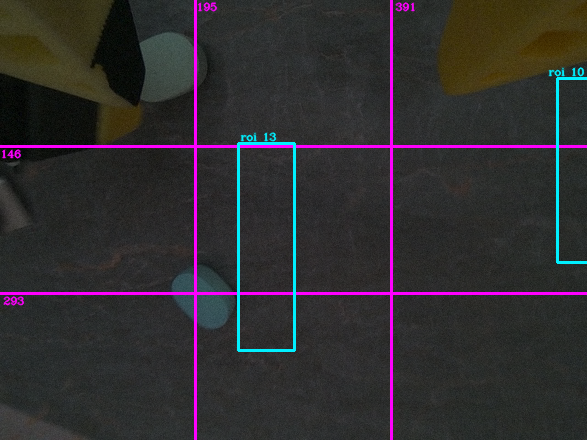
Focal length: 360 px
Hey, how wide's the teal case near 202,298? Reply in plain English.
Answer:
roughly 5.7 cm
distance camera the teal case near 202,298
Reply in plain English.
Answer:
I'd estimate 31.3 cm.
